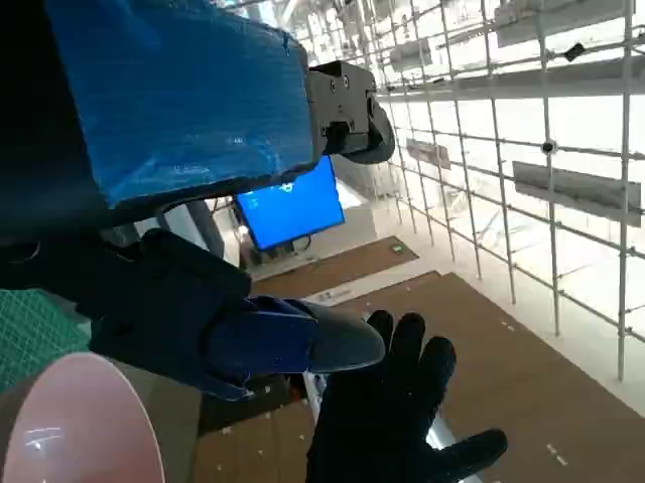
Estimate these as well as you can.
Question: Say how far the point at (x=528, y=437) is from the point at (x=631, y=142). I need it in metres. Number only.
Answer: 1.656

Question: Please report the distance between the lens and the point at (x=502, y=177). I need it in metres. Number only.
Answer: 3.185

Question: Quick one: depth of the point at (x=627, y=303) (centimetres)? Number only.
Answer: 247.7

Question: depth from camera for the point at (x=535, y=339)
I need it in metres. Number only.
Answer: 2.628

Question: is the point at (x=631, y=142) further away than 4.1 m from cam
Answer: No

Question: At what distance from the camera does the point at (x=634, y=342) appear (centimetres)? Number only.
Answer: 247.7

